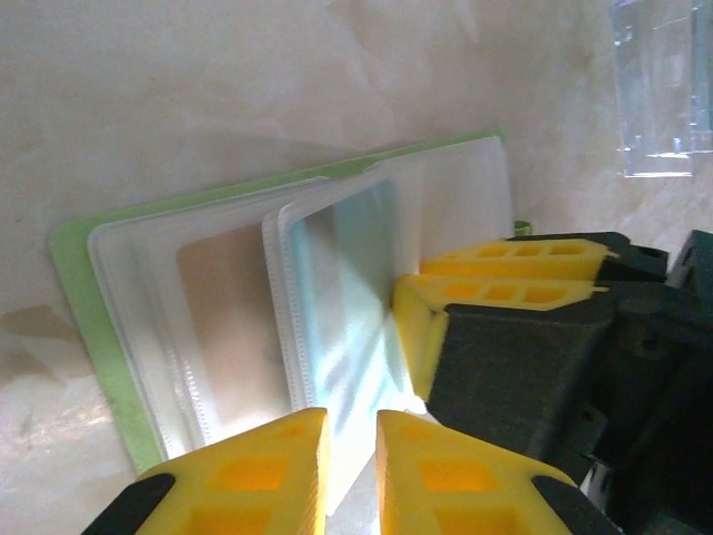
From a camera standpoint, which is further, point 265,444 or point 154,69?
point 154,69

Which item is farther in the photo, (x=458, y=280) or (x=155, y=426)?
(x=458, y=280)

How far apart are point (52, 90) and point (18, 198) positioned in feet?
0.075

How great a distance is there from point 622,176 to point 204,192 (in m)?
0.245

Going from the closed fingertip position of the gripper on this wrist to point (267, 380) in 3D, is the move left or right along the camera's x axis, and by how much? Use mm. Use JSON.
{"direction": "left", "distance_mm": 25}

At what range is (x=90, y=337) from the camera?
0.335 ft

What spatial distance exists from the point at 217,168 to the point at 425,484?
8.6 centimetres

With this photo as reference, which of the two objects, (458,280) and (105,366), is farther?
(458,280)

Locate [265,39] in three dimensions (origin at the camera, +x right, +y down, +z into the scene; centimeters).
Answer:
(-2.1, -5.8, 11.0)

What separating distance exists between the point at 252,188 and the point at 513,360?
0.080 meters

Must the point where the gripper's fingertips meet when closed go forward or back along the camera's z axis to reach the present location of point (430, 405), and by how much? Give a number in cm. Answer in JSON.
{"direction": "forward", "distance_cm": 3.5}

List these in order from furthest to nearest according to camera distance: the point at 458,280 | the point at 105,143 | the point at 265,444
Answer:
the point at 458,280
the point at 105,143
the point at 265,444

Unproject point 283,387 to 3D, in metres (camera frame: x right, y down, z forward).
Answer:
(-0.020, 0.036, 0.136)

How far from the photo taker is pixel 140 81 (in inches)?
3.76

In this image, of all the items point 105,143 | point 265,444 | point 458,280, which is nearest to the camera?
point 265,444

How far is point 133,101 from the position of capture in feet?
0.313

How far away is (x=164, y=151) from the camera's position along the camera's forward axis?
0.102 metres

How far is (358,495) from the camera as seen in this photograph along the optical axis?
17.7 cm

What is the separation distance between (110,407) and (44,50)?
8.0cm

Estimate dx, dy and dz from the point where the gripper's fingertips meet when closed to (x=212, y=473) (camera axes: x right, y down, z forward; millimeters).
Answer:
(-22, -3, -27)

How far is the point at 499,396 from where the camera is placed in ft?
0.372

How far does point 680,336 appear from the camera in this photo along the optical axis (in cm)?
9.0

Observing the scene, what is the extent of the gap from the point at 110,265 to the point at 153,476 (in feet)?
0.182

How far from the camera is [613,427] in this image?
0.351 ft

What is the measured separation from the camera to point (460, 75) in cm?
15.4

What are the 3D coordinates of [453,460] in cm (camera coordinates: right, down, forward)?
(1.7, 3.1, 7.0)

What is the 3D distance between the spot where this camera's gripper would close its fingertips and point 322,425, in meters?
0.013
